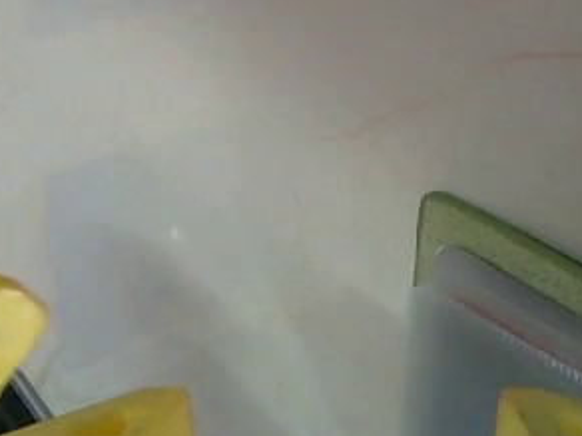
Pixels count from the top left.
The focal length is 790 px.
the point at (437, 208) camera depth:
13.1 centimeters
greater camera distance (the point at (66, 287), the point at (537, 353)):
the point at (66, 287)
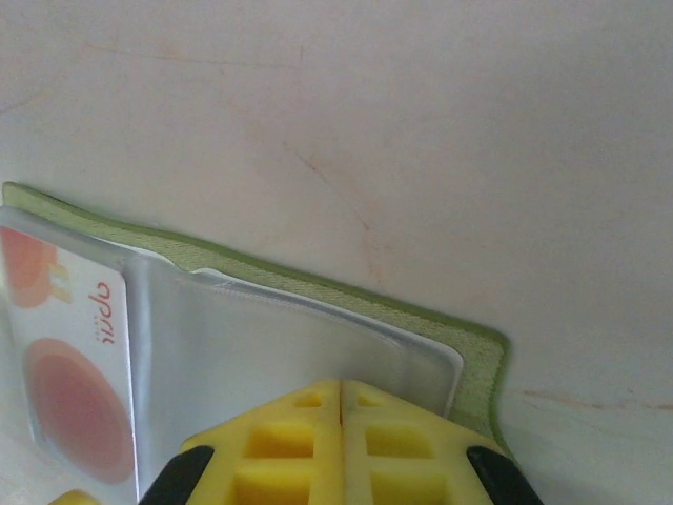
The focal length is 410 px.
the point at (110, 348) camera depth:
11.9 centimeters
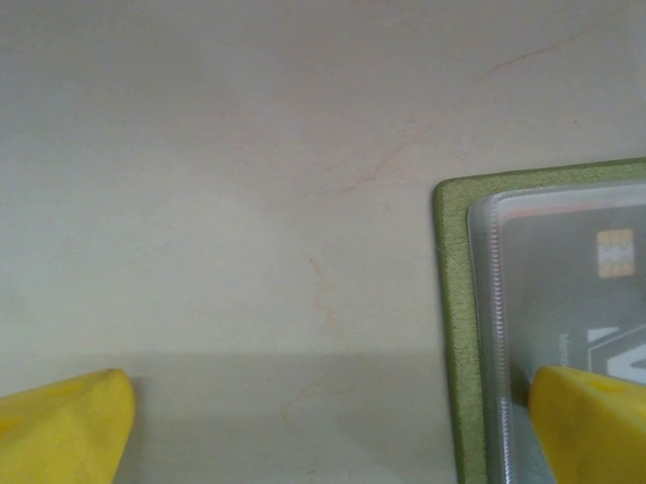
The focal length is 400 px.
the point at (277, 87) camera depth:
9.8 centimeters
